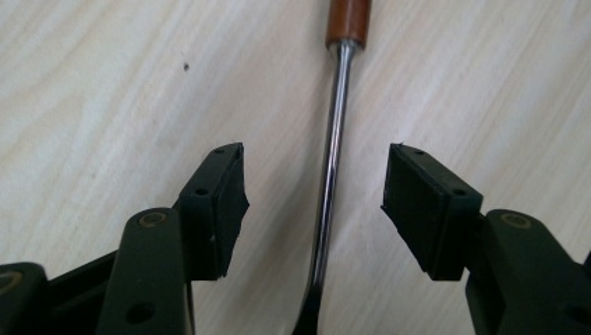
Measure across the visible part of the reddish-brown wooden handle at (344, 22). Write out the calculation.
Real size: about 1.7 cm
Opposite edges: (327, 22), (368, 24)
Size in pixels = sqrt((368 - 327)^2 + (24 - 22)^2) = 41 px
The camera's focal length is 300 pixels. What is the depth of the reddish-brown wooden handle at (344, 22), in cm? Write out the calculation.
Distance from the camera = focal length * real size / size in pixels = 300 * 1.7 / 41 = 12.4 cm
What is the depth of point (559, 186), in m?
0.149
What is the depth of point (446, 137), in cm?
14.4
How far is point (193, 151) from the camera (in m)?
0.133
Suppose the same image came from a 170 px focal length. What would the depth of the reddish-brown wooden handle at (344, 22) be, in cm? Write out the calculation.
Distance from the camera = focal length * real size / size in pixels = 170 * 1.7 / 41 = 7.0 cm
